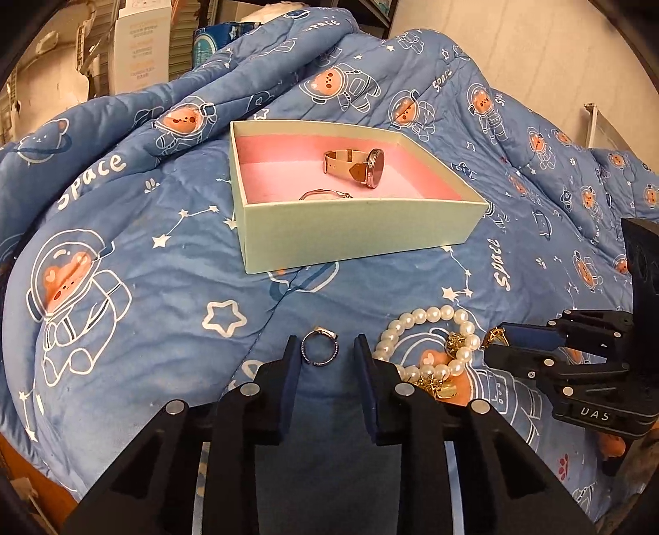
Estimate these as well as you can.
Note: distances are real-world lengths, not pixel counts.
What's the length of the vector from point 419,227 to point 427,413?
Answer: 13.5cm
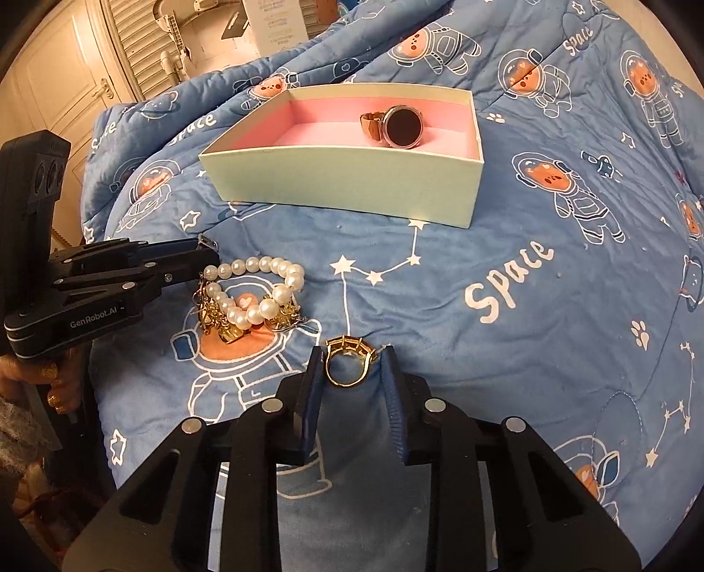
What's the length of the vector from point 272,381 to point 259,250?
Answer: 8.6cm
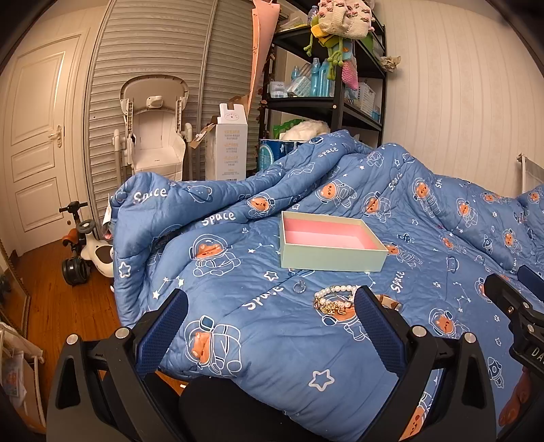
What's the length of the vector from point 275,259 to point 418,292?
Answer: 28.1cm
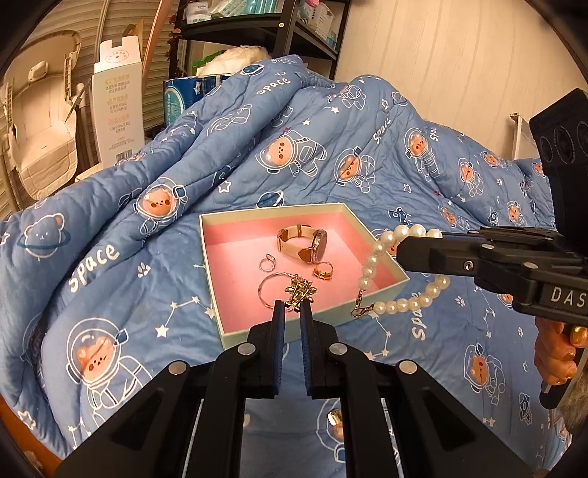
What's the length of the vector from point 154,177 to point 443,281?
Answer: 33.5cm
